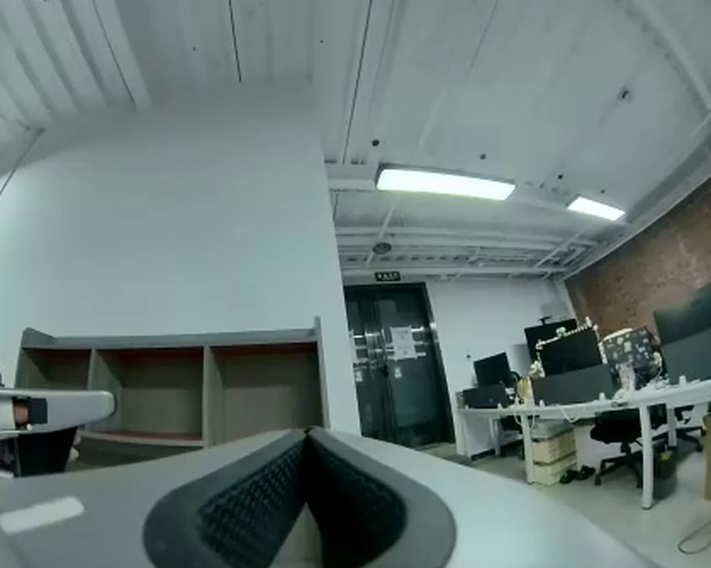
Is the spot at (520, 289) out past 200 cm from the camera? Yes.
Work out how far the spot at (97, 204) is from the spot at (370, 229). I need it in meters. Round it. 2.26 m.
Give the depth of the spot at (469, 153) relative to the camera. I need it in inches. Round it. 83 in.
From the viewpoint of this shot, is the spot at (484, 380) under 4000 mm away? Yes.
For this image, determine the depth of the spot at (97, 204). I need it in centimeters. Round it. 74 cm.
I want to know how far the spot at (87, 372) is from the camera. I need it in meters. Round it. 0.46 m.
